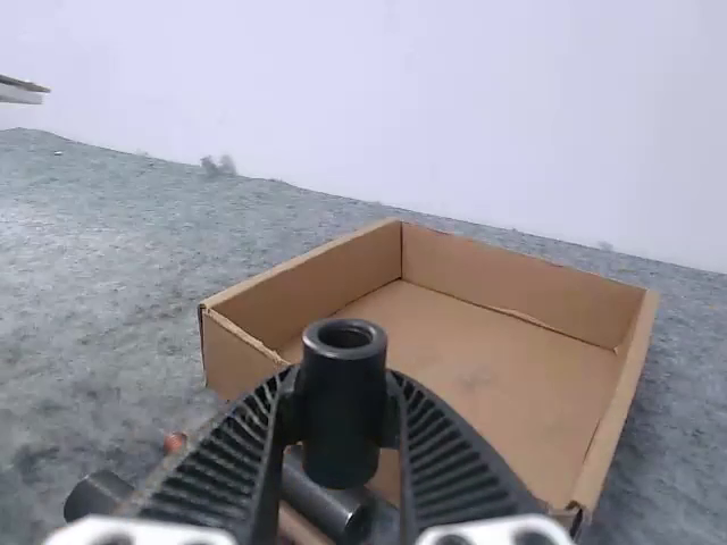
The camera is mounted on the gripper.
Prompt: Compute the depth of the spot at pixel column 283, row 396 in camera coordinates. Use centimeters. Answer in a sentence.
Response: Relative to the camera, the spot at pixel column 283, row 396 sits at a depth of 11.1 cm.

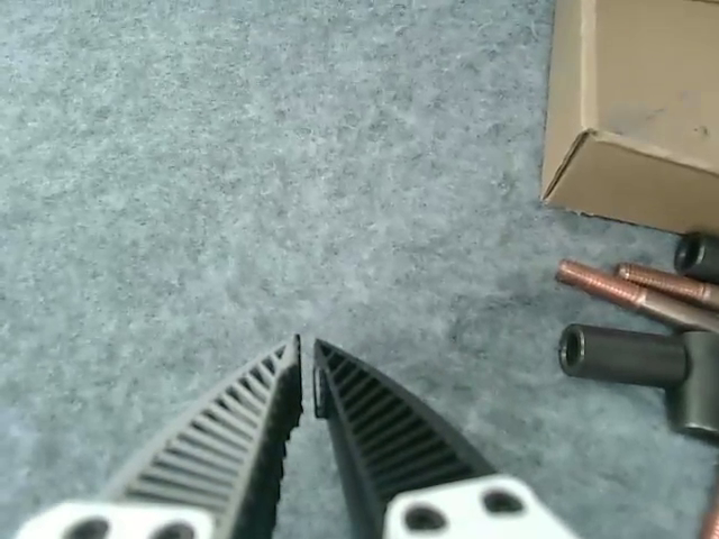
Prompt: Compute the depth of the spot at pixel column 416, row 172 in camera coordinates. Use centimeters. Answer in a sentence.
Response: Relative to the camera, the spot at pixel column 416, row 172 sits at a depth of 20.0 cm.

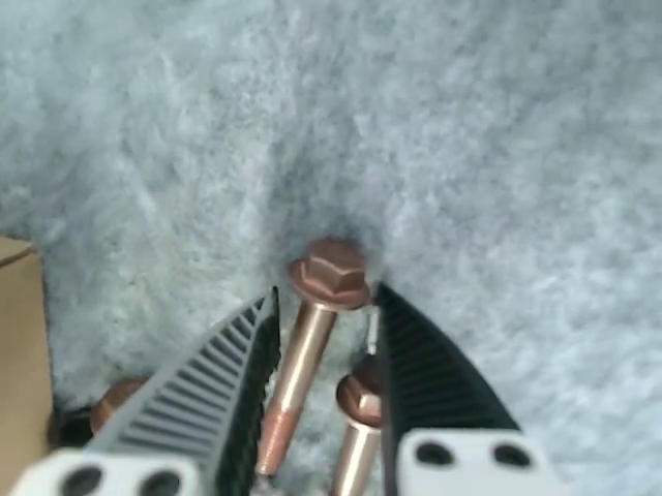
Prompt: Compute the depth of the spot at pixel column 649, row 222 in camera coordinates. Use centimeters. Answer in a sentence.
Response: Relative to the camera, the spot at pixel column 649, row 222 sits at a depth of 10.8 cm.

